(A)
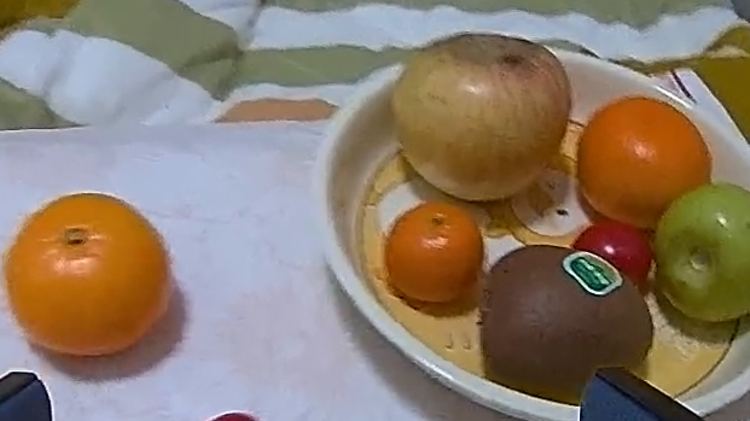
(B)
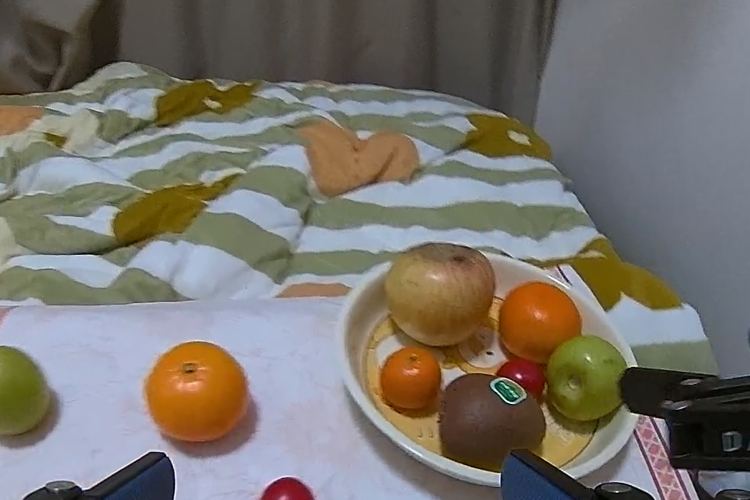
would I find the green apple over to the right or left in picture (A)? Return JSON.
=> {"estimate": "right"}
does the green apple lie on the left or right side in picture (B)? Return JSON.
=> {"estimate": "right"}
